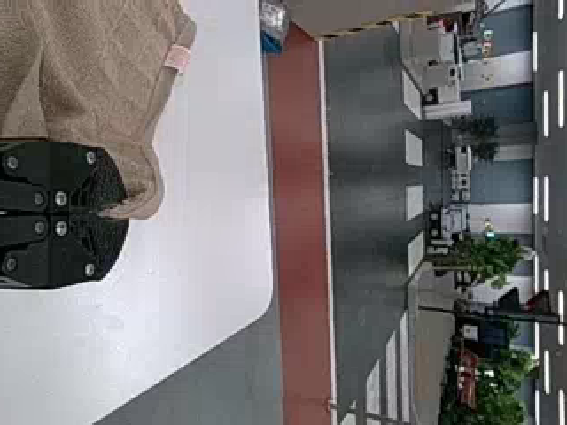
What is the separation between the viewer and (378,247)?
4718mm

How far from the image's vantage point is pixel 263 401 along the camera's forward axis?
2368 mm

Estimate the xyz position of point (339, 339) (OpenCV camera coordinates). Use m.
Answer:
(0.491, 1.132, 3.479)

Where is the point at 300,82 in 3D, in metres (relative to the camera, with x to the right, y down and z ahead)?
(0.115, -0.932, 2.758)

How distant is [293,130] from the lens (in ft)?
8.78

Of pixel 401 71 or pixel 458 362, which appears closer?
pixel 401 71

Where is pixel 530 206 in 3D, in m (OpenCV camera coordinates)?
(7.613, -0.196, 12.363)

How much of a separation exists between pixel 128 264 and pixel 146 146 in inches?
3.96

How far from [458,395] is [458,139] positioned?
7696 millimetres

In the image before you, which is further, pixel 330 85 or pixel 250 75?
pixel 330 85

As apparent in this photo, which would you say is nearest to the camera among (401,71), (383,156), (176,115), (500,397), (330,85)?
(176,115)

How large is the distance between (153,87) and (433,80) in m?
8.65

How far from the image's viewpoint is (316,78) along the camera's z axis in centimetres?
301.1

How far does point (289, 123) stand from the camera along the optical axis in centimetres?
262.0

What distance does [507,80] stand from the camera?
11957 mm

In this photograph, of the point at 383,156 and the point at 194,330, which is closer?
the point at 194,330

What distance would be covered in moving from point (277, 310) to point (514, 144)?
41.128 ft

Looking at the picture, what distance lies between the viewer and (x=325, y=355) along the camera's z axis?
10.376 feet

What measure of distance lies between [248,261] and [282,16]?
1.92 meters

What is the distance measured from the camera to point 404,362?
5.91 m

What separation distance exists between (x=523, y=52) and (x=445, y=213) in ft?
20.79

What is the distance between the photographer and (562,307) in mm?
8923

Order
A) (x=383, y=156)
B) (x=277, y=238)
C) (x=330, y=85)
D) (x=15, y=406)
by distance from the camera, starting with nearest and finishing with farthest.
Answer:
(x=15, y=406), (x=277, y=238), (x=330, y=85), (x=383, y=156)
